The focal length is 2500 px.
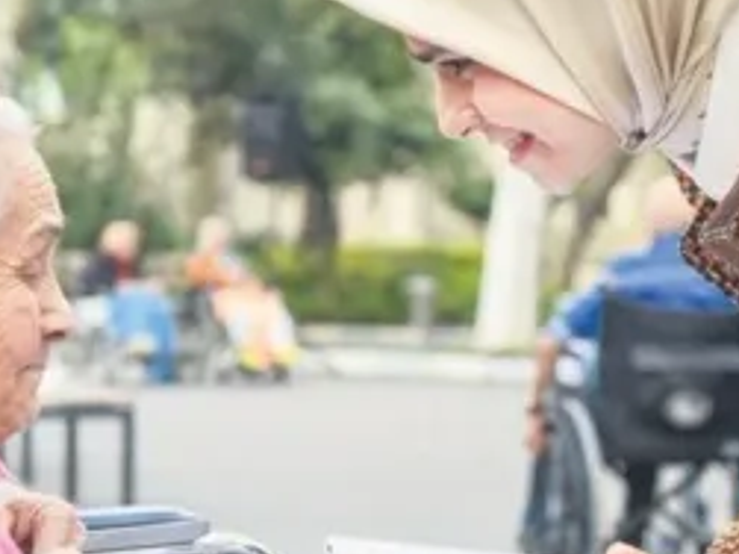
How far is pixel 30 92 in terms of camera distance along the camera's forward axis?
35815mm

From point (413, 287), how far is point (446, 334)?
1740 millimetres

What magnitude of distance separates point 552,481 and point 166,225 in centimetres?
3046

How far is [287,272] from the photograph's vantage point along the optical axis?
3711cm

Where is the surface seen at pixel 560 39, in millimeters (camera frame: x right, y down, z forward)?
(118, -146, 1537)

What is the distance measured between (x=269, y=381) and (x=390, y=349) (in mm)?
7099

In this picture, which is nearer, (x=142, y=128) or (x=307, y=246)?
(x=307, y=246)

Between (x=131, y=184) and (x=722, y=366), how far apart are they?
3176 centimetres

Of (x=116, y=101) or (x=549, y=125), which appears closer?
(x=549, y=125)

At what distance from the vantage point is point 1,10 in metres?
22.9

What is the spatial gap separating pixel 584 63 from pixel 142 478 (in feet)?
35.8

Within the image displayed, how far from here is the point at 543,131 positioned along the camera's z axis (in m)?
1.59

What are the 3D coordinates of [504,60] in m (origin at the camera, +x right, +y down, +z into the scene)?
(0.08, -0.13, 1.54)

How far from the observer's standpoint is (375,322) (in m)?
35.8

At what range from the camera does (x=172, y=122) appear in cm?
4452

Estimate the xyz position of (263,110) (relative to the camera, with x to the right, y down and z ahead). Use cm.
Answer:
(-119, -187, 2821)

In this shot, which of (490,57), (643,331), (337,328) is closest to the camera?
(490,57)

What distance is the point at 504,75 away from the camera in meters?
1.56

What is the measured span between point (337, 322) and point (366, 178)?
3.25 meters

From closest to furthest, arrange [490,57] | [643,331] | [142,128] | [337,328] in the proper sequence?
[490,57] < [643,331] < [337,328] < [142,128]

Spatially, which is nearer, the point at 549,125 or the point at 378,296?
the point at 549,125

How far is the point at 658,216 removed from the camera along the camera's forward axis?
782 cm

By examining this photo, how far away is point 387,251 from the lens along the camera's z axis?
38.8m
